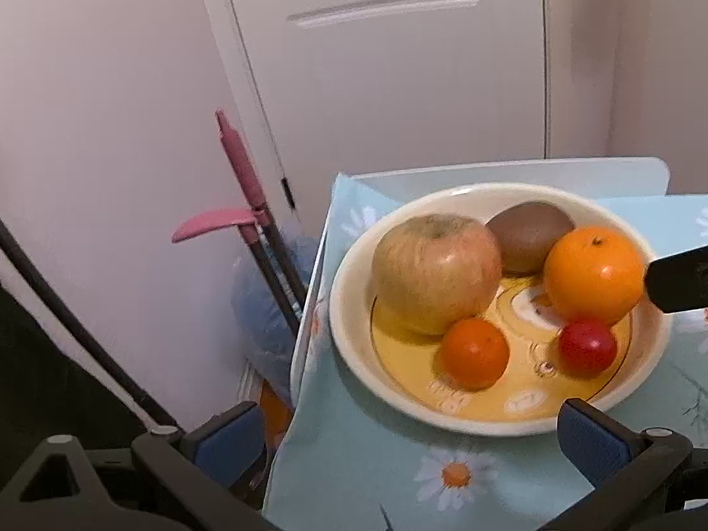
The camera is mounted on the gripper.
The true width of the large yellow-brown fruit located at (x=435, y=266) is 7.1 cm.
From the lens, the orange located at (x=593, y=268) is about 25.2 cm away.
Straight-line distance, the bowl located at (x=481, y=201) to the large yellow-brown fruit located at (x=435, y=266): 12.1 cm.
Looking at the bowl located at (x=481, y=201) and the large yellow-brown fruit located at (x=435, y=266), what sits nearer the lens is the large yellow-brown fruit.
